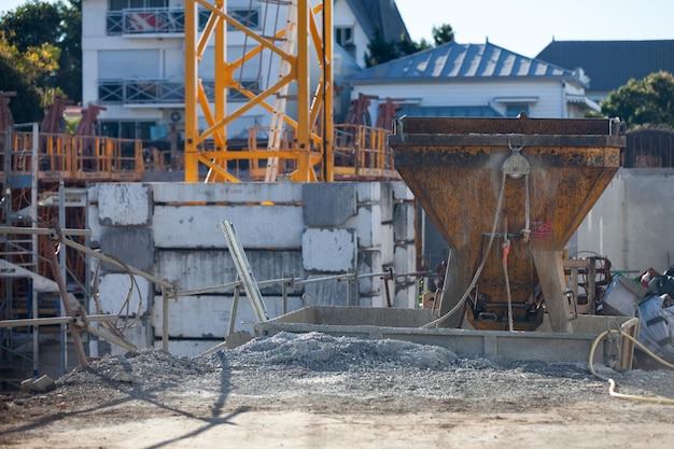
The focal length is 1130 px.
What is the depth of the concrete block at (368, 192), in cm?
1497.7
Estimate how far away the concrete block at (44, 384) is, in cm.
837.5
